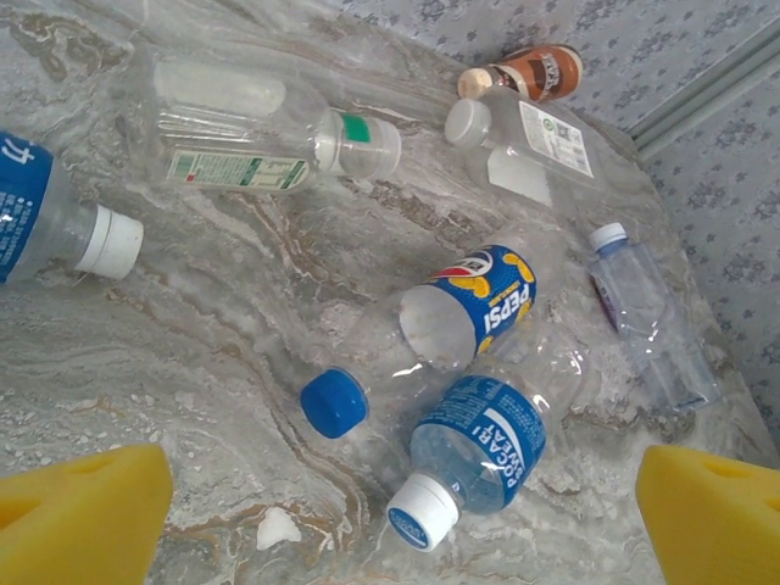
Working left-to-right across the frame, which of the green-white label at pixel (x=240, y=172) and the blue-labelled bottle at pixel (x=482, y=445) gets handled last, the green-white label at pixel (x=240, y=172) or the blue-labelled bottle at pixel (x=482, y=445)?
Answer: the blue-labelled bottle
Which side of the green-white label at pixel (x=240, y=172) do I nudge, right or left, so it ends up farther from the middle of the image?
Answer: right
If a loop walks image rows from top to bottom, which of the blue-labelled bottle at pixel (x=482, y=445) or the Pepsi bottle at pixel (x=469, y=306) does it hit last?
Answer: the blue-labelled bottle
